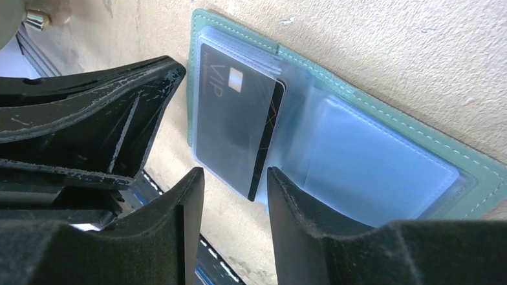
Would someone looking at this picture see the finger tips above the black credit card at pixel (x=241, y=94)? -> No.
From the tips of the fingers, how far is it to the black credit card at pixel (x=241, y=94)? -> 0.040 m, roughly.
